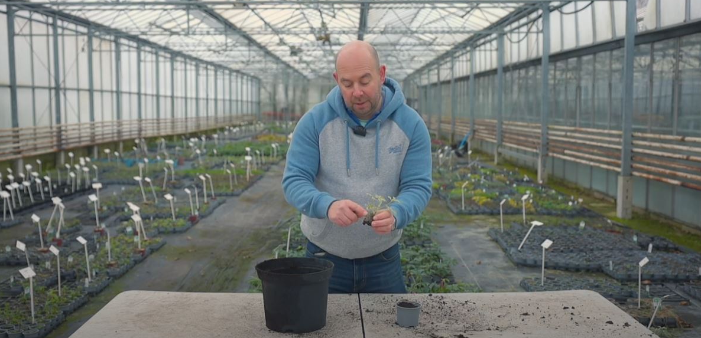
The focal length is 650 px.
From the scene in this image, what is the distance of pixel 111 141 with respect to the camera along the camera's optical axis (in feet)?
66.2

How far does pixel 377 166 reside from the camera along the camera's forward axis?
2668 mm

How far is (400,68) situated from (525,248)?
29.0m

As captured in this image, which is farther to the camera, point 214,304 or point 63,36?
point 63,36

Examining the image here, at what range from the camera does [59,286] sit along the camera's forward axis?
574cm

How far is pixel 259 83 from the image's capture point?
48.4 m

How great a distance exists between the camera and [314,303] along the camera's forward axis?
227 centimetres

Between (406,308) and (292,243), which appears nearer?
(406,308)

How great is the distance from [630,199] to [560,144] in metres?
3.61

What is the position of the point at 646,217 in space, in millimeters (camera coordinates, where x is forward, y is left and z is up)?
(10241, -4630, -766)

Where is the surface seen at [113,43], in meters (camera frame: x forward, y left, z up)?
(22.08, 7.99, 4.25)

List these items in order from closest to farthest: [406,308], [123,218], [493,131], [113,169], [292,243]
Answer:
[406,308]
[292,243]
[123,218]
[113,169]
[493,131]

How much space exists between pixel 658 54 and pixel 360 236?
888 cm

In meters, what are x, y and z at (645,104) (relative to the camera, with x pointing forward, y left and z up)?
(10.49, -4.71, 1.04)

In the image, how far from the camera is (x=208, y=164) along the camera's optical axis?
1713 cm

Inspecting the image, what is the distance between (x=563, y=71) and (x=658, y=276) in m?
9.34

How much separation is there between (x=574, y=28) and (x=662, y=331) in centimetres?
1040

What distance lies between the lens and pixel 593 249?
764 cm

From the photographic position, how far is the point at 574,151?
12.8 meters

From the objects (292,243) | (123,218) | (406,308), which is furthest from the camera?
(123,218)

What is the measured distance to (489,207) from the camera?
10.6 m

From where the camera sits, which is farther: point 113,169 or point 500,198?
point 113,169

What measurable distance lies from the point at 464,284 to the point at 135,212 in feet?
16.2
